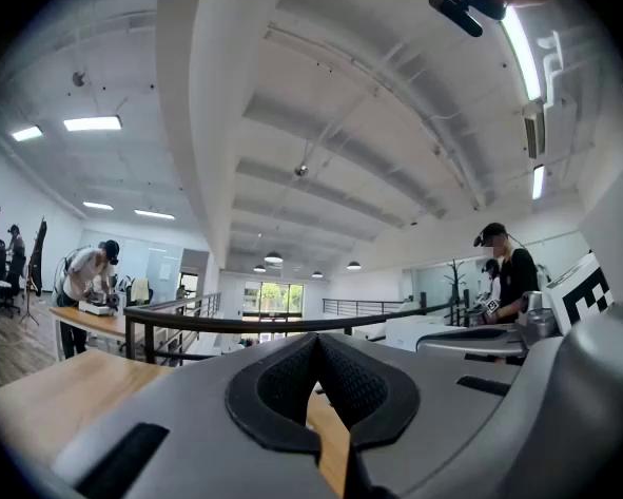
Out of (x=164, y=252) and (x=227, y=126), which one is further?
(x=164, y=252)

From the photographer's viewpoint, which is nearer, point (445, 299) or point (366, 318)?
point (366, 318)

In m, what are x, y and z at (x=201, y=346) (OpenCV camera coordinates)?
(-2.005, 1.751, 2.305)

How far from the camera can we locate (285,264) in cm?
722.4

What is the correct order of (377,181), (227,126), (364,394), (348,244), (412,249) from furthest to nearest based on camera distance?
(348,244) → (412,249) → (377,181) → (227,126) → (364,394)

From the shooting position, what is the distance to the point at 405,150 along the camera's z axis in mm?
2419

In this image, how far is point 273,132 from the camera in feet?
7.84

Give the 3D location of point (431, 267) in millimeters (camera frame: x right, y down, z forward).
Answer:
(4347, 628, 4954)

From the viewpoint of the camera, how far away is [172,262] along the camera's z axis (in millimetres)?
3977

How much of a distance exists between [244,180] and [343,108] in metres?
2.72

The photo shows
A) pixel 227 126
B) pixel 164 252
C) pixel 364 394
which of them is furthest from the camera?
pixel 164 252

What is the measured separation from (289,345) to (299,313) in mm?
7390

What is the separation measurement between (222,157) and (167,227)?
382.3cm

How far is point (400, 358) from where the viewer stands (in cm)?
6.2

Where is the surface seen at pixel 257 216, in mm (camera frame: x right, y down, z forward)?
(-1714, -1050, 4929)

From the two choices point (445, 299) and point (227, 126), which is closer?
point (227, 126)

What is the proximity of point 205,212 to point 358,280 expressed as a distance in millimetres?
6074

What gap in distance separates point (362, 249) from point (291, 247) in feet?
10.05

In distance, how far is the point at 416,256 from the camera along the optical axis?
4.80 meters

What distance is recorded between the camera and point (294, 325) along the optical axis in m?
1.02

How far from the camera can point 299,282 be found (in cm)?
725.1

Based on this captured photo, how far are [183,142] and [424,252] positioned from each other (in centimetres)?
603.4

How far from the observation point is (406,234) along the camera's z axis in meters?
5.20
